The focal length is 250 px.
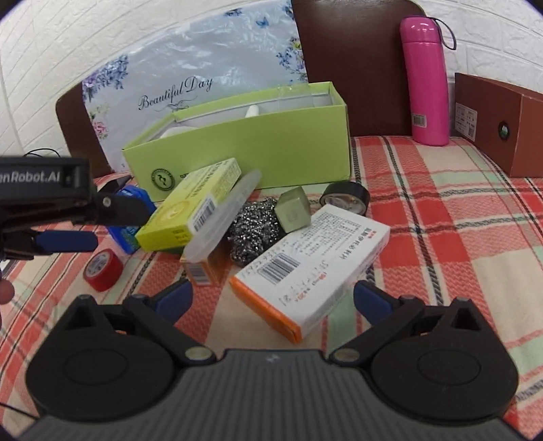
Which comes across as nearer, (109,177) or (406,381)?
(406,381)

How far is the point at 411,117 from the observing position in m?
0.346

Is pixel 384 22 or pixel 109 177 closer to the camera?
pixel 384 22

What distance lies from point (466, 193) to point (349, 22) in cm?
29.1

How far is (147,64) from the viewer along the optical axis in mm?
361

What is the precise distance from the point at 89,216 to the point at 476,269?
26.2 cm

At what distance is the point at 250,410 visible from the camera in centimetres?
3.9

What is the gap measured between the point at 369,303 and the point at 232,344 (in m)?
0.094

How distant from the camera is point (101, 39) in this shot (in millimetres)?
345

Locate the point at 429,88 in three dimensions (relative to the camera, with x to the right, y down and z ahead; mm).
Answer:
(220, -183, 267)

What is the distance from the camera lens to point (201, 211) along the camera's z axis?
0.196m

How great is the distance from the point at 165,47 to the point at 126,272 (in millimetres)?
378

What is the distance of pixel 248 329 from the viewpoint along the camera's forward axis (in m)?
0.158

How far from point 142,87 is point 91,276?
0.369 m

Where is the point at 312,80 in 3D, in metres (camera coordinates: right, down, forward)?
(0.063, -0.217, 0.348)

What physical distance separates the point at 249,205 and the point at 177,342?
0.165 m

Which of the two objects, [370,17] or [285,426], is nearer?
[285,426]

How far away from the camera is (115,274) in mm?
216

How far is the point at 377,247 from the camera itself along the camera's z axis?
0.176 m

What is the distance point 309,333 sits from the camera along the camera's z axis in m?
0.146

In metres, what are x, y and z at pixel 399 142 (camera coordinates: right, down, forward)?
(0.185, -0.112, 0.322)

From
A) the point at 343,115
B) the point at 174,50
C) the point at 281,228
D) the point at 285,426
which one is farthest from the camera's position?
the point at 174,50

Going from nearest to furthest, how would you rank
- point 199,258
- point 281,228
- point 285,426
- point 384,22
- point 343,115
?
point 285,426 → point 199,258 → point 281,228 → point 343,115 → point 384,22
